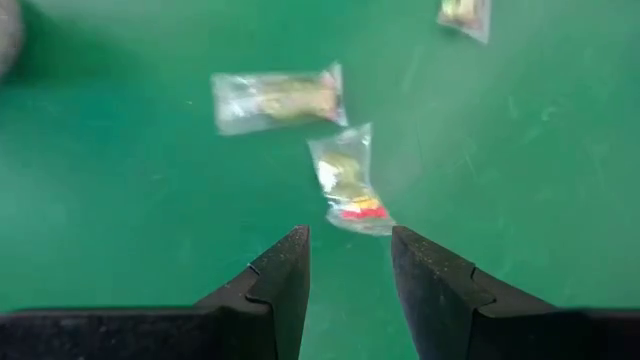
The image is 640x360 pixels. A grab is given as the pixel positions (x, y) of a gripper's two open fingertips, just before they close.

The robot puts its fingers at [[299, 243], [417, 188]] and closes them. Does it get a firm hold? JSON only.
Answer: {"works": true}

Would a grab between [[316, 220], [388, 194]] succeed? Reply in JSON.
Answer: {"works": true}

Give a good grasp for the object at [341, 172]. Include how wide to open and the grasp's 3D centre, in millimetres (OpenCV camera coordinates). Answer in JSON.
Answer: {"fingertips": [[314, 217], [387, 194]], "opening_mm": 48, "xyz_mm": [18, 14, 200]}

